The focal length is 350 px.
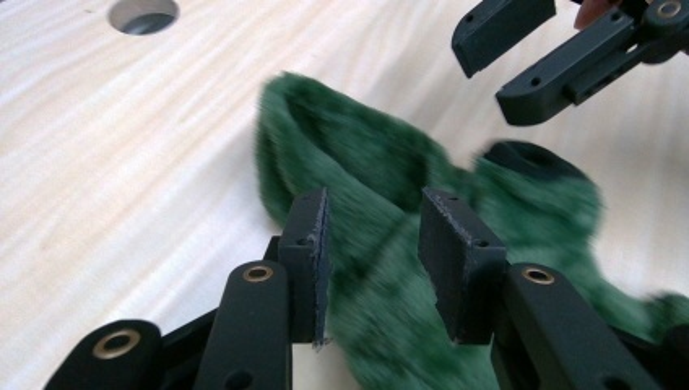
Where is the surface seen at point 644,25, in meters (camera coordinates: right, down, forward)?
(0.090, -0.051, 0.106)

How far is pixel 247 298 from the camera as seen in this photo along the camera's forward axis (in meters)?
0.063

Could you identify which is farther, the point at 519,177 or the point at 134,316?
the point at 134,316

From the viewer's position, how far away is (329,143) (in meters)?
0.182

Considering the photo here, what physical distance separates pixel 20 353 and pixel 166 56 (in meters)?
0.195

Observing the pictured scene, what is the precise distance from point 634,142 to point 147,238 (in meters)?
0.332

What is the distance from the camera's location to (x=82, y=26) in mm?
256

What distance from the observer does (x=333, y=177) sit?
0.540ft

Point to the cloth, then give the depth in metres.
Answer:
(385,268), 0.141 metres

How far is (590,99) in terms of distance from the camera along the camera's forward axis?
27.2 cm

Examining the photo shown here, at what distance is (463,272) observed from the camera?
2.95 inches

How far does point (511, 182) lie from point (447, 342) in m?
0.068

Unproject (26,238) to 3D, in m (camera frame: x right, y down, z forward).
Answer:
(-0.166, 0.022, 0.182)

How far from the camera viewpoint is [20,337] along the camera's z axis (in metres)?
0.161

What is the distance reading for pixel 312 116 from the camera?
0.178 m

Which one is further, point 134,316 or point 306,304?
point 134,316

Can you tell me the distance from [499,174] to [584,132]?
6.39 inches

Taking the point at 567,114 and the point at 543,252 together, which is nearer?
the point at 543,252
